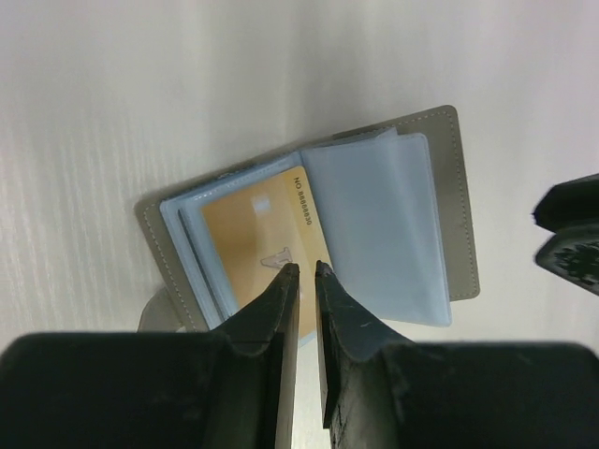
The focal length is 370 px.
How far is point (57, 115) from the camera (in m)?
0.138
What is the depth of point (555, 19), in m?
0.269
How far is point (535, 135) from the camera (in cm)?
28.3
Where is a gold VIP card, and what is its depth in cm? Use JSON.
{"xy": [265, 224], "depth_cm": 17.9}
